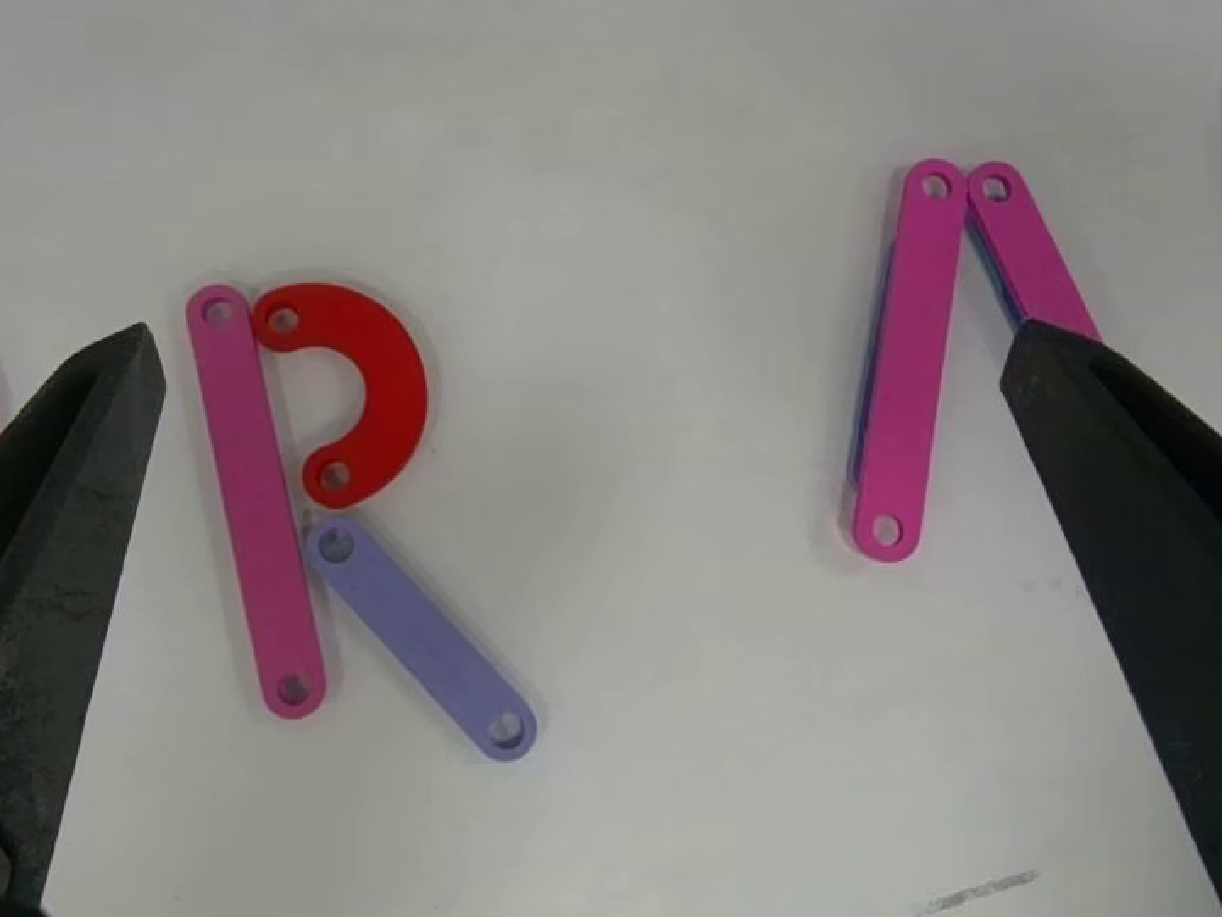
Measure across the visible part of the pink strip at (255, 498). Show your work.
True span ≈ 13.1 cm
Edges: (213, 285), (299, 715)
Span in the image = √((299 - 213)² + (715 - 285)²) = 439 px
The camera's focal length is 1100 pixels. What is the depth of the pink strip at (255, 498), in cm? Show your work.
Distance = focal length × true span / span in the image = 1100 × 13.1 / 439 = 32.8 cm
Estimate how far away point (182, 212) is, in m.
0.346
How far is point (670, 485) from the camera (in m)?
0.335
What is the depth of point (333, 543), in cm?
32.1
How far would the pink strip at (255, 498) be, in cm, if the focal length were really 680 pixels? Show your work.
Distance = focal length × true span / span in the image = 680 × 13.1 / 439 = 20.3 cm
